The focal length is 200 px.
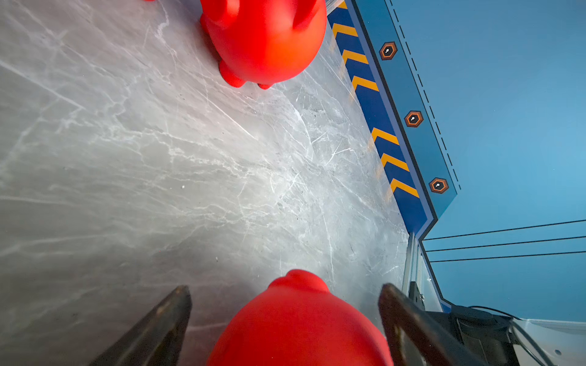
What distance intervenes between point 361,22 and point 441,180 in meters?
0.495

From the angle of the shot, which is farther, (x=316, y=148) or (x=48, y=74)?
(x=316, y=148)

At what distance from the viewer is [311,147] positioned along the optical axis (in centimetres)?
29.8

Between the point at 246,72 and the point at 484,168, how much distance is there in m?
0.673

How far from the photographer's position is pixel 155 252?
0.119 meters

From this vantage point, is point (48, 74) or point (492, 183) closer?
point (48, 74)

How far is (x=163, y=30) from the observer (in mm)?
164

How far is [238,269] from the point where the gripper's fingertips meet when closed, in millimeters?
72

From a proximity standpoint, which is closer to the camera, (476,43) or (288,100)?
(288,100)

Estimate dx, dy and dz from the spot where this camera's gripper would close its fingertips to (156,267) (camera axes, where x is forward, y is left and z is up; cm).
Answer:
(2.2, 7.4, 0.3)

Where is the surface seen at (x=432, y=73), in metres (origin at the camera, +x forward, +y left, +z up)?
(0.552, -0.393, 0.268)

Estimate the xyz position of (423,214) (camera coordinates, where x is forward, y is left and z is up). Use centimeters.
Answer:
(64.5, -43.2, -10.1)

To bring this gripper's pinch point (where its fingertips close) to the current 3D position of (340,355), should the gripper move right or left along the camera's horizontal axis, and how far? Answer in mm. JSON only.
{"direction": "right", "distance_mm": 19}

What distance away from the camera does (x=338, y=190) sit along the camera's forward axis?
328 millimetres

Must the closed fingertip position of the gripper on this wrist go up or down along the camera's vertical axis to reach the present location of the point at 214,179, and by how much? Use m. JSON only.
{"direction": "up", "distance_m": 0.051}

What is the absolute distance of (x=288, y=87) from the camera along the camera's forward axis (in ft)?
0.969

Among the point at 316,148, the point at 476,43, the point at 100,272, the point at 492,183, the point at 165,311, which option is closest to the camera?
the point at 165,311

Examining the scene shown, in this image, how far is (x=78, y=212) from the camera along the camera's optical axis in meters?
0.099

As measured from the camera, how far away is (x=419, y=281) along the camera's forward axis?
552 mm

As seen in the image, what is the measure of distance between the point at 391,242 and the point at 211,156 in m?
0.449

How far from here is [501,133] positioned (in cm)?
51.2

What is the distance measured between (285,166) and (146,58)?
0.150 meters

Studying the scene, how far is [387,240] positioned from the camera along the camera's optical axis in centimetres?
44.5

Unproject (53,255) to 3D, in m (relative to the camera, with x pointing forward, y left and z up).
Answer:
(0.090, 0.102, -0.031)

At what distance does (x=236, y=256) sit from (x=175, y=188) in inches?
2.56

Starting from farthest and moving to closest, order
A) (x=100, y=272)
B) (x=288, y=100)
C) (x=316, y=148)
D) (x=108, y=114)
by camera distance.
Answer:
(x=316, y=148) > (x=288, y=100) > (x=108, y=114) > (x=100, y=272)

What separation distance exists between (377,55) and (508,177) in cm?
46.0
